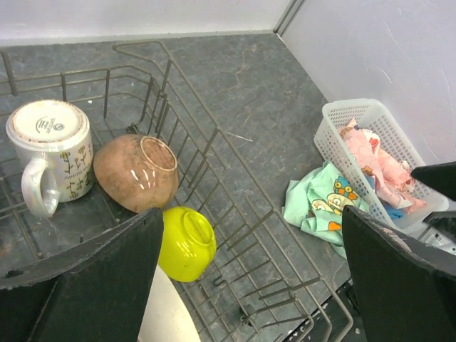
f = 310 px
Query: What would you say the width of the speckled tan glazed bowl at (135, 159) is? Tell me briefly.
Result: Best guess: 11.6 centimetres.
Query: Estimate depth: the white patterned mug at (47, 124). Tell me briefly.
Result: Close to 37.1 centimetres.
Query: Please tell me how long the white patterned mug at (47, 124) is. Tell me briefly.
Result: close to 14.1 centimetres
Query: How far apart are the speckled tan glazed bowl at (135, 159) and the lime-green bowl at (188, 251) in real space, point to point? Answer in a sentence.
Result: It's about 14.2 centimetres.
